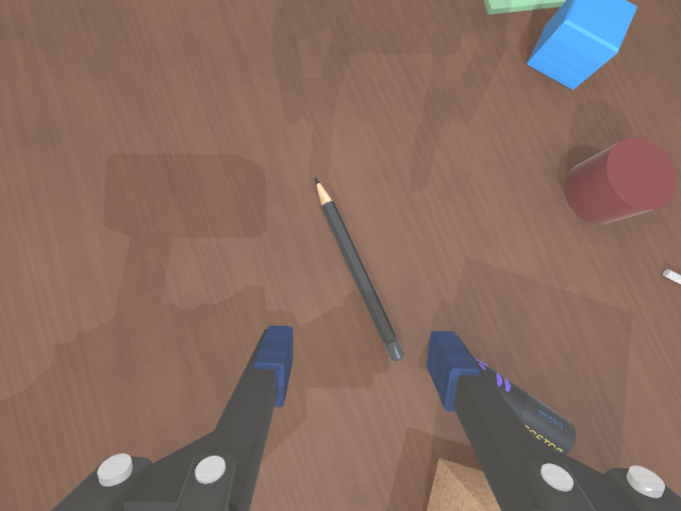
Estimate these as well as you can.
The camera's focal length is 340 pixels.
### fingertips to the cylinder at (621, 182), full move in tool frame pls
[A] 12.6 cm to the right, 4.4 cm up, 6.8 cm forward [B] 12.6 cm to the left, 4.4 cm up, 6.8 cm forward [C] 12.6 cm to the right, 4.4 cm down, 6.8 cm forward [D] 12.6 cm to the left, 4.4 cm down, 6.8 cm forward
A

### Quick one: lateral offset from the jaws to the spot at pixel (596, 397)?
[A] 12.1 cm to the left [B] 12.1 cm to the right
B

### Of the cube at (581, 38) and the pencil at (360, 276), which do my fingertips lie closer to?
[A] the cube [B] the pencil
B

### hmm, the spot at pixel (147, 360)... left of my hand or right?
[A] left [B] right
A

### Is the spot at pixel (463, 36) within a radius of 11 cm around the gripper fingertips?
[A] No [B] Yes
A

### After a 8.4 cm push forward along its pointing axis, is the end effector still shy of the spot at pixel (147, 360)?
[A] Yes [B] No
B

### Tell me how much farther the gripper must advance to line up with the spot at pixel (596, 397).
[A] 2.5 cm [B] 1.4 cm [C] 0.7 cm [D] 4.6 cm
D

